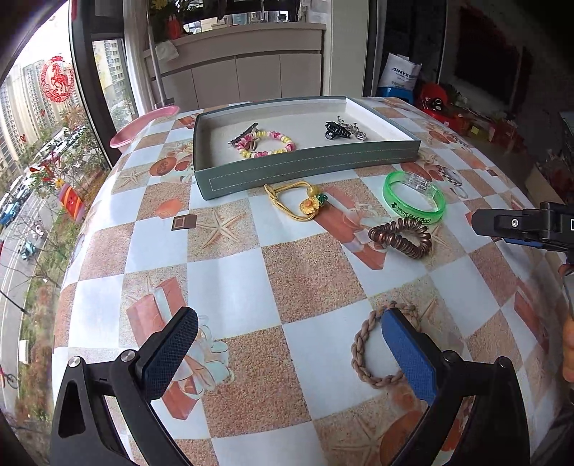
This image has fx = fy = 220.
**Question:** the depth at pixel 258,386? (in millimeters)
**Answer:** 113 mm

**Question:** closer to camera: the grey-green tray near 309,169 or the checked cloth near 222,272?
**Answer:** the checked cloth

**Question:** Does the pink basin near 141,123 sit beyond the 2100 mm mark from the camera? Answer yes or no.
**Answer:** no

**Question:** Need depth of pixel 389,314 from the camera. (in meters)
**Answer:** 0.099 m

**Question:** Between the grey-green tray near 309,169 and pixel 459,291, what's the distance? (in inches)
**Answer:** 7.5 in

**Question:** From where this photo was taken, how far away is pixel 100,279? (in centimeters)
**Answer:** 14.5 cm

